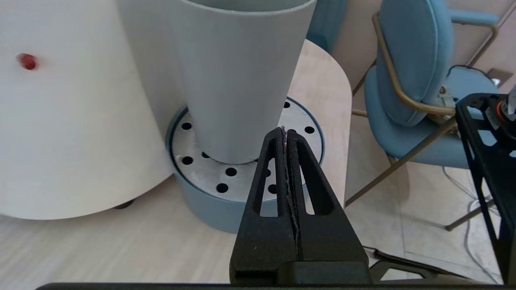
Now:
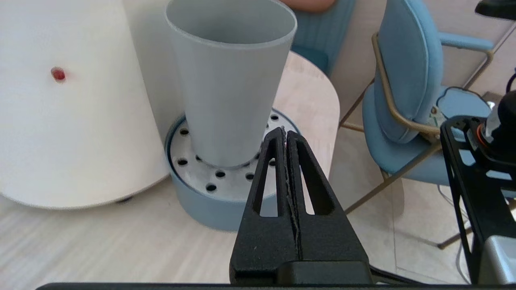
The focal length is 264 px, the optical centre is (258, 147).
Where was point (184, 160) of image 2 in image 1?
[189, 157]
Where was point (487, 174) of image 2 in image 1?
[510, 154]
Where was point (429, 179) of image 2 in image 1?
[437, 161]
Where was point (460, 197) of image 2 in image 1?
[483, 180]
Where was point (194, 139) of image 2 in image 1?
[199, 133]
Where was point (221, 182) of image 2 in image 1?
[232, 181]
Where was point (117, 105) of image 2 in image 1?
[107, 98]
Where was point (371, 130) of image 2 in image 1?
[375, 114]
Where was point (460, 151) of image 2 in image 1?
[479, 132]
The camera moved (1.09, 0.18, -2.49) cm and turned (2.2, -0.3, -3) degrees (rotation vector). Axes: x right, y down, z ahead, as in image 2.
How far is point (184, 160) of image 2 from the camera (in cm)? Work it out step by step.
Match in image 1: (189, 157)
Lens distortion: small
Corrected for the turn = (189, 157) rotated by (-2.2, 0.3, 3) degrees = (190, 164)
Shift in x = 190 − 184 = 6 px, too small to triangulate
Depth ≈ 21.9 cm
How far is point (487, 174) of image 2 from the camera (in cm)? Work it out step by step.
Match in image 1: (510, 154)
Lens distortion: small
Corrected for the turn = (510, 154) rotated by (-2.2, 0.3, 3) degrees = (512, 178)
Shift in x = 512 − 487 = 25 px
Pixels from centre = 512 − 258 = 254 px
Depth = (focal length × move right − pixels from centre × move ahead) / shift = (264 × 1.09 − 254 × (-2.49)) / 25 = (287.76 − (-632.46)) / 25 = 920.22 / 25 = 36.8 cm
